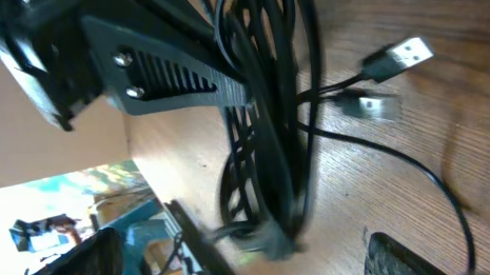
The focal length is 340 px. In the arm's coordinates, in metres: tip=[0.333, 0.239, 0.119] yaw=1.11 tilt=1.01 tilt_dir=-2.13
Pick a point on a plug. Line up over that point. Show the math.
Plug: at (403, 55)
Spot straight below the gripper: (478, 148)
Offset right in the picture ≈ -0.046 m
Offset up in the picture ≈ 0.038 m
Picture right, in the arm's axes = (cos(yaw), sin(yaw)) = (cos(1.11), sin(1.11)) = (0.445, 0.896)
Picture up, in the arm's axes = (-sin(yaw), cos(yaw)) = (-0.896, 0.445)
Move = offset right * picture right + offset up * picture up = -0.046 * (0.445, 0.896) + 0.038 * (-0.896, 0.445) = (-0.055, -0.024) m
New position = tip + move = (0.333, 0.239) + (-0.055, -0.024) = (0.278, 0.215) m
Length of the move = sqrt((-0.055)^2 + (-0.024)^2) = 0.060 m
Already lined up (within 0.02 m)? 0.060 >= 0.02, so no
